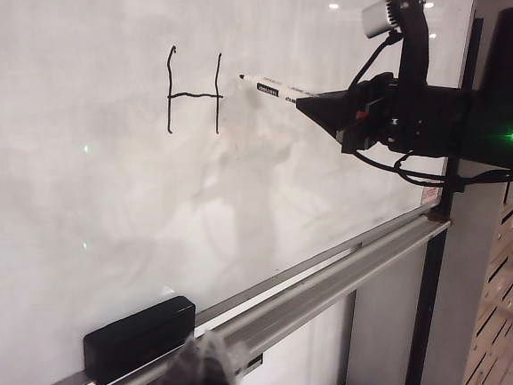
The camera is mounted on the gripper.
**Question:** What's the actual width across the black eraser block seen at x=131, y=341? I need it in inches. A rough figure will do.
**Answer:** Just about 2 inches.

